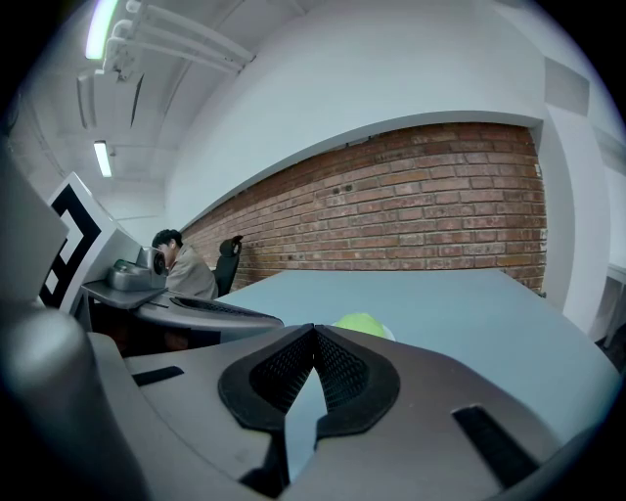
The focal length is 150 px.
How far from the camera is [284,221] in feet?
3.165

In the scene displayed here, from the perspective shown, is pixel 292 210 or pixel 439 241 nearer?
pixel 439 241

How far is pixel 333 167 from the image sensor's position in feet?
2.411

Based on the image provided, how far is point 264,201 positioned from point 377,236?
0.813 metres

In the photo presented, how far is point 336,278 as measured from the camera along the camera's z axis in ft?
2.284

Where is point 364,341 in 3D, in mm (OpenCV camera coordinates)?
(29, 54, 77)

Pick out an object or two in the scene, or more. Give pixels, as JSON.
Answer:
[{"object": "vegetable", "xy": [359, 324]}]

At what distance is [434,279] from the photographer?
0.480 metres

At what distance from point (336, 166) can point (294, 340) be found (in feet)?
2.709

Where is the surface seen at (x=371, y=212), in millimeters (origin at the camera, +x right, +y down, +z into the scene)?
(275, -184, 681)

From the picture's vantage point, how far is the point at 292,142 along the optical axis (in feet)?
2.228

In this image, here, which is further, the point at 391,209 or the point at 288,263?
the point at 288,263

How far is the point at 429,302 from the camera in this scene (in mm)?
351

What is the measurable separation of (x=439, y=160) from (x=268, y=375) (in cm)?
84.6

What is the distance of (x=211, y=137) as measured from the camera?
3.588 ft

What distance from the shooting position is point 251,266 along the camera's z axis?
4.036 ft

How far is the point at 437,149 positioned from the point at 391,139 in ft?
0.717

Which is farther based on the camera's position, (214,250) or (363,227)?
(214,250)
